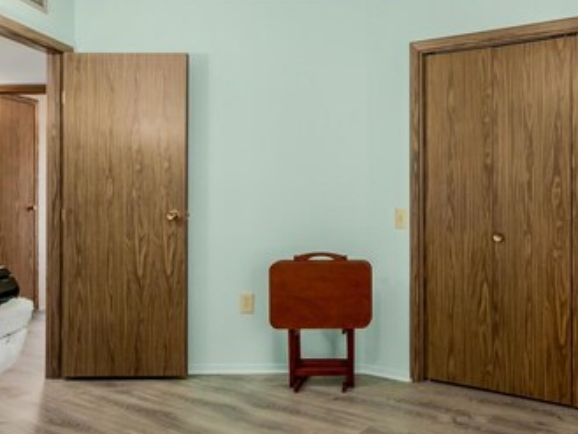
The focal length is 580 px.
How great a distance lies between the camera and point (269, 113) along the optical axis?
11.3 ft

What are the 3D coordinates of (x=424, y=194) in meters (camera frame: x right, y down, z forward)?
(0.77, -0.13, 3.21)

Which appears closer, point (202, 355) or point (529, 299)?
point (529, 299)

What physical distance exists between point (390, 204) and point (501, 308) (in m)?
0.83

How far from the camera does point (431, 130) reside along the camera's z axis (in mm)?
3179

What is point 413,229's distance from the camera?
127 inches

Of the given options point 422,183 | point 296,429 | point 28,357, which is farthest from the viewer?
point 28,357

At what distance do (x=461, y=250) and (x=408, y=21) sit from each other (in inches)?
52.3

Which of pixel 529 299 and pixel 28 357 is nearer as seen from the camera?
pixel 529 299

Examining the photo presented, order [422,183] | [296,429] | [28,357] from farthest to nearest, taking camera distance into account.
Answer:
[28,357] → [422,183] → [296,429]

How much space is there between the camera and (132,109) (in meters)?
3.38

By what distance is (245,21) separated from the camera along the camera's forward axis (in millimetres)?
3436

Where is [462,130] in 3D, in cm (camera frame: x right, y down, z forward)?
(95, -47, 307)

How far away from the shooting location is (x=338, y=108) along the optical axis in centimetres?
340

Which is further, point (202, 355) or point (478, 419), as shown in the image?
point (202, 355)

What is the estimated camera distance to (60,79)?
3.45 meters

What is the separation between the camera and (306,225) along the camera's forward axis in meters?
3.45

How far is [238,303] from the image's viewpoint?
11.5 feet

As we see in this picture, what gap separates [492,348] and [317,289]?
983 millimetres

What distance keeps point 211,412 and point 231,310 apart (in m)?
0.72

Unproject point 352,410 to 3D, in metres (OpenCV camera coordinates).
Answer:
(0.32, 0.95, 2.88)

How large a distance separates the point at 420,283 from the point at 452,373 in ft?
1.69

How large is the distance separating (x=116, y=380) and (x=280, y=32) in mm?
2224
